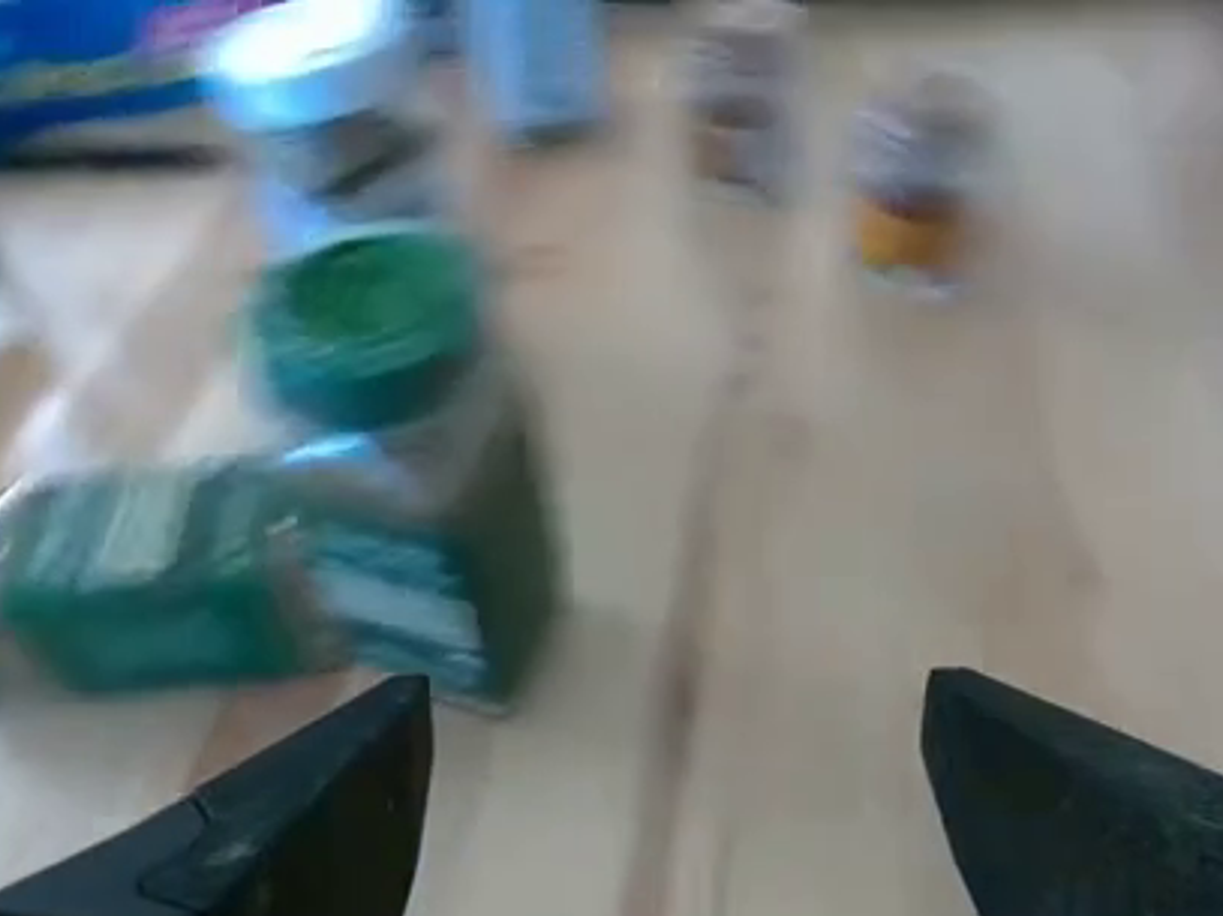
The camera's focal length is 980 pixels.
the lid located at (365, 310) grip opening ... 3.7 centimeters
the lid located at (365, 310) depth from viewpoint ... 16.4 centimeters
